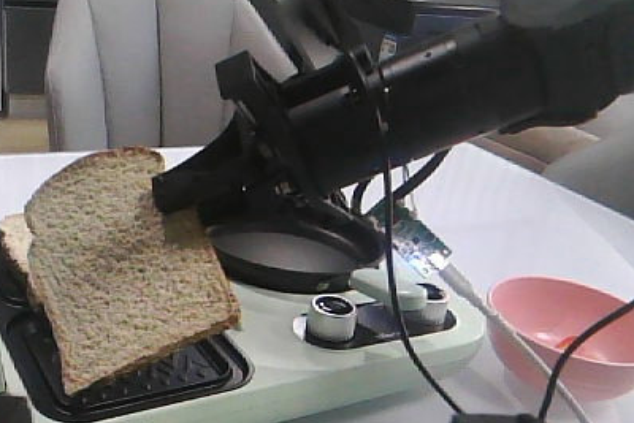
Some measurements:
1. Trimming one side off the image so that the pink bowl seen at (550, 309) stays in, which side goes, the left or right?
Left.
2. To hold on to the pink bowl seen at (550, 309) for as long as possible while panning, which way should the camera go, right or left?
Right.
